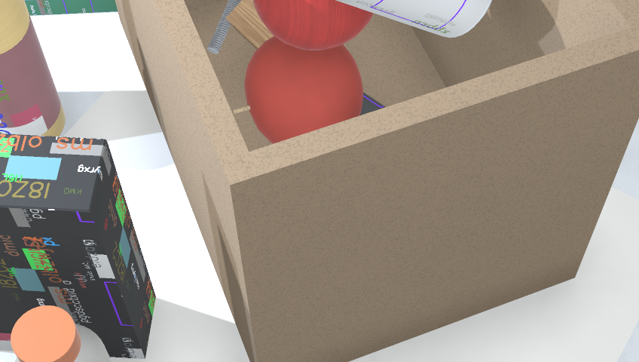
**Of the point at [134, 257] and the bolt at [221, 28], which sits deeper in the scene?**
The bolt at [221, 28].

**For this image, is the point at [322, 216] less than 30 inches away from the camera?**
Yes.

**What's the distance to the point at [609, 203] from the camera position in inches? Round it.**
27 inches.

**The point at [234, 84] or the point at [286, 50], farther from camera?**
The point at [234, 84].

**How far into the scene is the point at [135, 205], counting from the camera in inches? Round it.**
27 inches.

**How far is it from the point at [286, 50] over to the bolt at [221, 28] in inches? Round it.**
4 inches.

